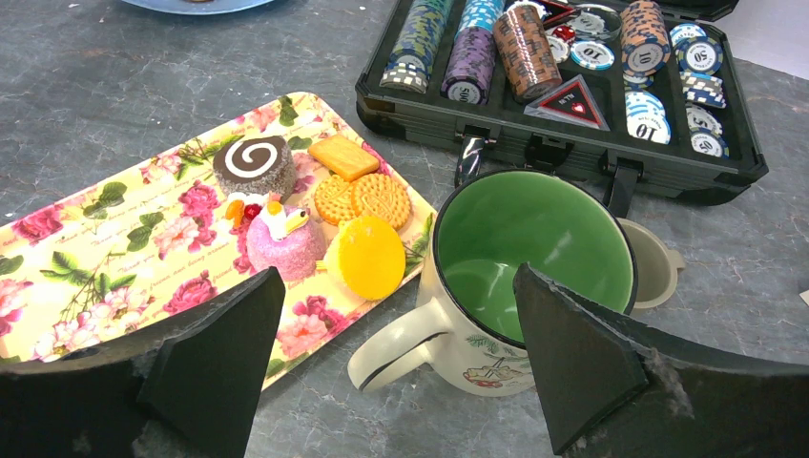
Which way, left or right in the camera's view, would the green-lined mug move if kicked on the side turned away from the swirl cake at (254, 164)? left
For an observer opposite the camera and looking at it, does the swirl cake at (254, 164) appear to the right of the green-lined mug? yes
To spot the floral tray at (130, 252) near the end of an edge-to-edge sweep of the photo, should the sweep begin at the right or left edge? right
